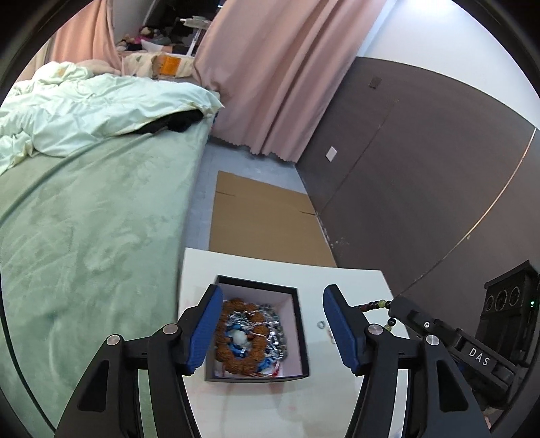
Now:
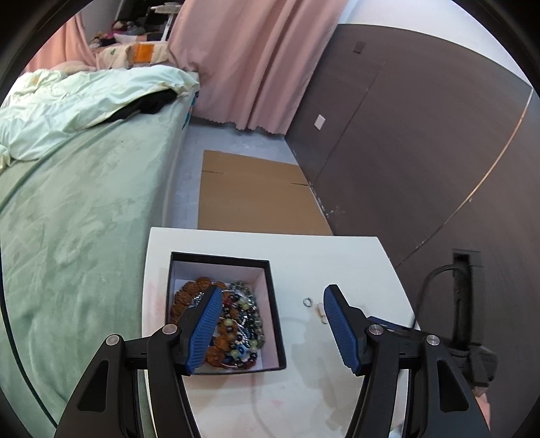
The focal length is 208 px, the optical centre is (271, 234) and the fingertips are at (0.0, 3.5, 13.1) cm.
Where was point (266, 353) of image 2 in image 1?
[288, 365]
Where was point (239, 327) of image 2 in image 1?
[267, 342]
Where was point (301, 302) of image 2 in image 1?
[315, 325]
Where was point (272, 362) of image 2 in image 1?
[293, 372]
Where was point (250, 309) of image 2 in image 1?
[276, 327]
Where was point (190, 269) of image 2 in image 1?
[227, 290]
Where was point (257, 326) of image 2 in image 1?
[281, 342]
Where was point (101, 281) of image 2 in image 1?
[137, 293]
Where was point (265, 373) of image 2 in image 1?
[285, 382]
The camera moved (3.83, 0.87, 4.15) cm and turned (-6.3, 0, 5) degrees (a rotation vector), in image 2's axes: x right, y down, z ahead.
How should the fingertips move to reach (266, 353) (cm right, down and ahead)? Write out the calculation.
Match in image 1: (288, 365)
Lens distortion: too large to triangulate
Estimated depth ≈ 18.7 cm
Right of the camera ≈ -0.5 cm
Down from the camera ≈ 12.2 cm
Offset = (right, down, depth) - fingertips = (-0.5, 12.2, 18.7) - (0.0, 3.5, 13.1) = (-0.5, 8.7, 5.6) cm
Would closing now pinch that exact spot? no
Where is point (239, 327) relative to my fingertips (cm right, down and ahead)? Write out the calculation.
Match in image 1: (267, 342)
Lens distortion: too large to triangulate
Estimated depth ≈ 19.1 cm
Right of the camera ≈ -3.3 cm
Down from the camera ≈ 9.3 cm
Offset = (right, down, depth) - fingertips = (-3.3, 9.3, 19.1) - (0.0, 3.5, 13.1) = (-3.3, 5.8, 6.0) cm
Would closing now pinch that exact spot? no
